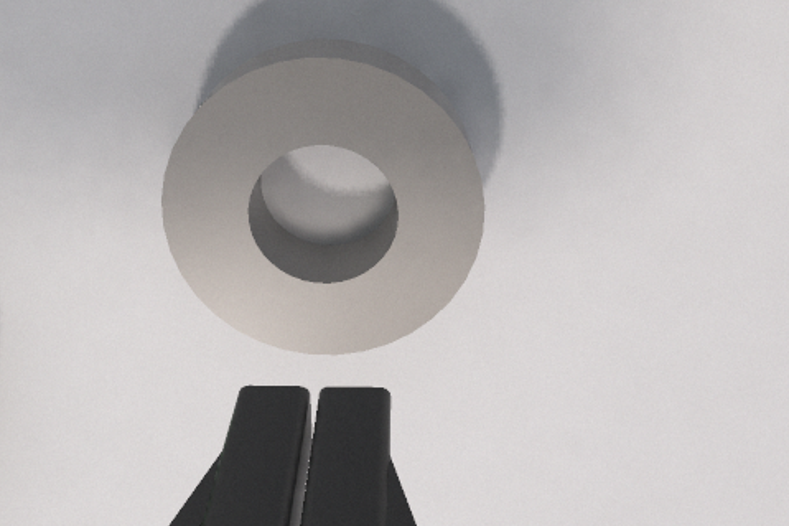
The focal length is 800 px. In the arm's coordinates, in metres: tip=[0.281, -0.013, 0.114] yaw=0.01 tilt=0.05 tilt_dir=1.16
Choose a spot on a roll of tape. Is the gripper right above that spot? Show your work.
Roll of tape: at (290, 269)
Where the gripper would land: (346, 163)
Gap right in the picture ≈ -0.012 m
Gap up in the picture ≈ -0.019 m
Picture right, in the arm's axes = (cos(yaw), sin(yaw)) = (cos(0.01), sin(0.01)) = (1.000, 0.010)
Picture up, in the arm's axes = (-sin(yaw), cos(yaw)) = (-0.010, 1.000)
Move = gap right × picture right + gap up × picture up = -0.012 × (1.000, 0.010) + (-0.019) × (-0.010, 1.000) = (-0.012, -0.019) m
New position = tip + move = (0.281, -0.013) + (-0.012, -0.019) = (0.269, -0.032) m
Distance to move = √((-0.012)² + (-0.019)²) = 0.022 m
Lined up (within 0.02 m)? 0.022 ≥ 0.02, so no
